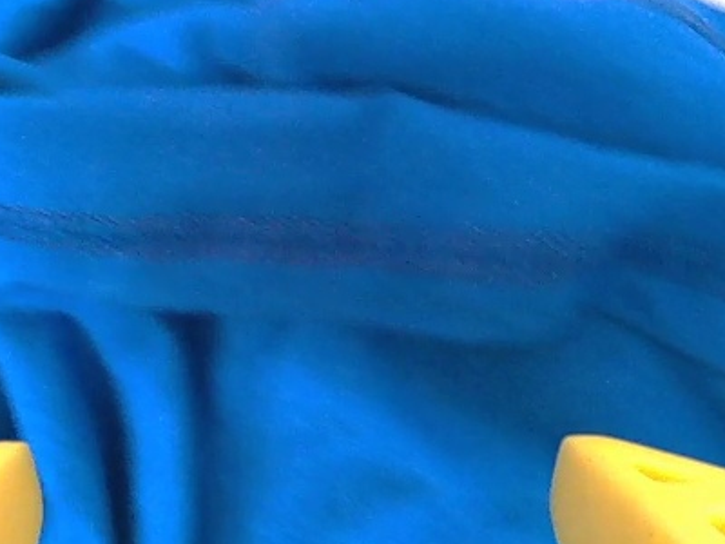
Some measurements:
In the real scene, pixel (595, 303) and pixel (582, 535) are separated by 3.8 centimetres, point to point.
Relative to the camera, pixel (700, 73) sits at a depth of 11.5 centimetres.
Relative to the camera, pixel (316, 535) sits at a depth of 14.1 centimetres.
Going straight from pixel (316, 535) to pixel (521, 356) covers 5.4 centimetres.
From pixel (216, 512) to pixel (548, 158) it is 9.2 centimetres.
From where the picture was taken, pixel (595, 303) is about 11.6 centimetres away.
The camera is separated from pixel (521, 356) by 12.3 centimetres.
Of pixel (582, 535) and pixel (216, 512), nearest the camera position is pixel (582, 535).
